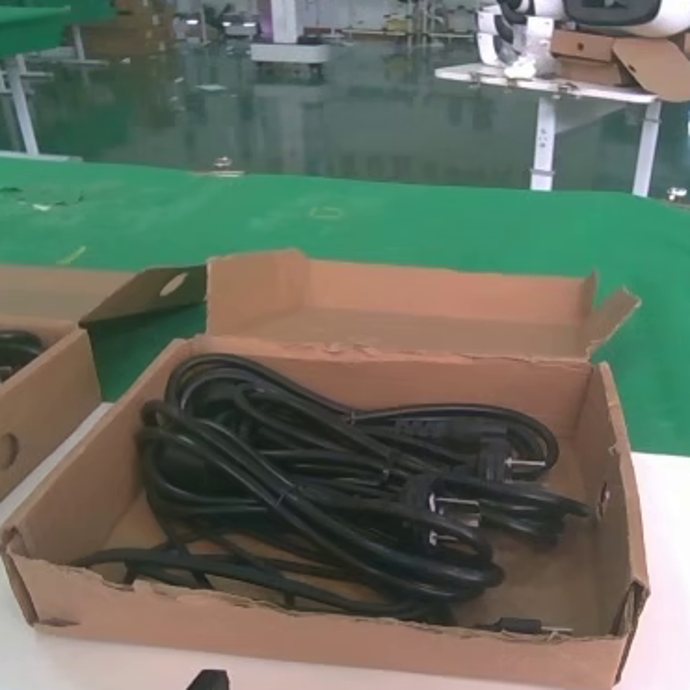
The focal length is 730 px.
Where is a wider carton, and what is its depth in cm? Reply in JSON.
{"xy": [432, 361], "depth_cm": 42.5}
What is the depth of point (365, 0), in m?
5.143
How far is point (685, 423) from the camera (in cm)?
46.9
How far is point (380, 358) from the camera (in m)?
0.429
